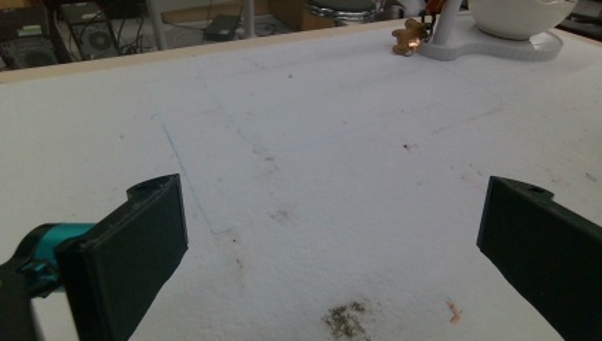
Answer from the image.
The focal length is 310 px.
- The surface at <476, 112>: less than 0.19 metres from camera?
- no
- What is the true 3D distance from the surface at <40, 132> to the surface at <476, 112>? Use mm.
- 393 millimetres
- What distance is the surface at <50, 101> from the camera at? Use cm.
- 28.0 centimetres or so.
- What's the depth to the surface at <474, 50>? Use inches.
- It's roughly 16.9 inches from the lens.
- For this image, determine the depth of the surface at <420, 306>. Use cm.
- About 15.9 centimetres from the camera.
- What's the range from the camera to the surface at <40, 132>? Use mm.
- Its depth is about 246 millimetres.
